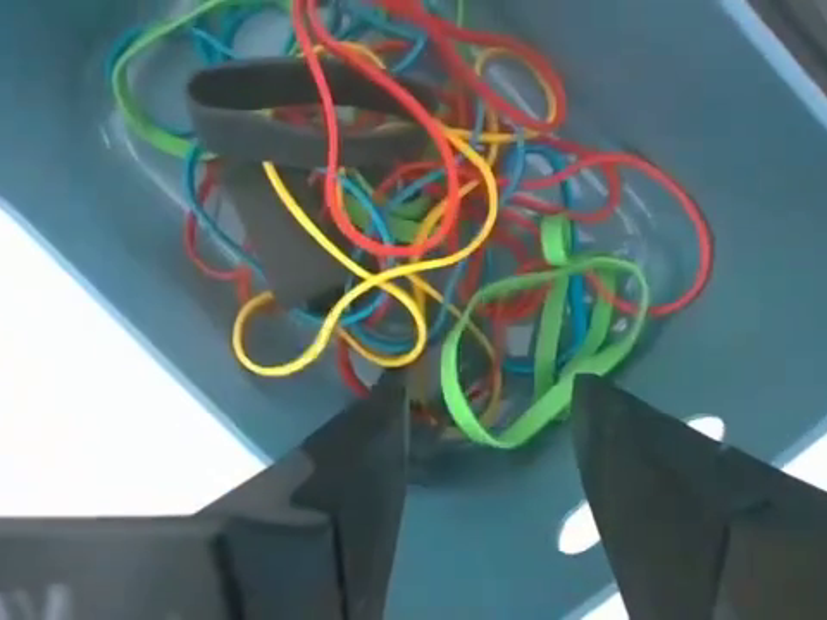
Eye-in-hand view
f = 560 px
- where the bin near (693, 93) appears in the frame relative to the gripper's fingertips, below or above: above
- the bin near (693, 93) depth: 12.3 cm
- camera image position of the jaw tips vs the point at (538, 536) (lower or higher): higher
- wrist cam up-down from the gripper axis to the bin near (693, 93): 5.7 cm up
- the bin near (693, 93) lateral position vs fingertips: 4.8 cm to the right
